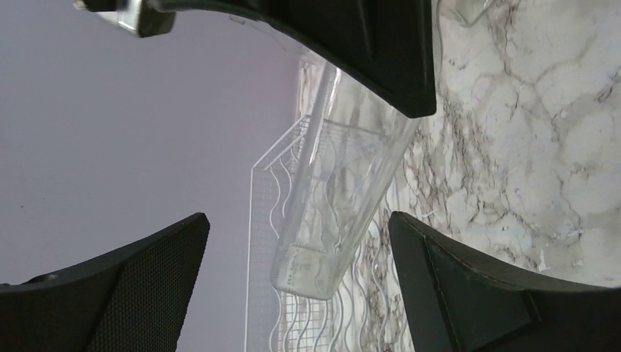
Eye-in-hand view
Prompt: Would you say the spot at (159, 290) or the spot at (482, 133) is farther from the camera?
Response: spot at (482, 133)

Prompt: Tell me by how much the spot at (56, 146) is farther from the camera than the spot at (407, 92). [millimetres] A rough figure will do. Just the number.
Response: 440

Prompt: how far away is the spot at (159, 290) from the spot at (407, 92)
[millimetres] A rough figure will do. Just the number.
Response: 121

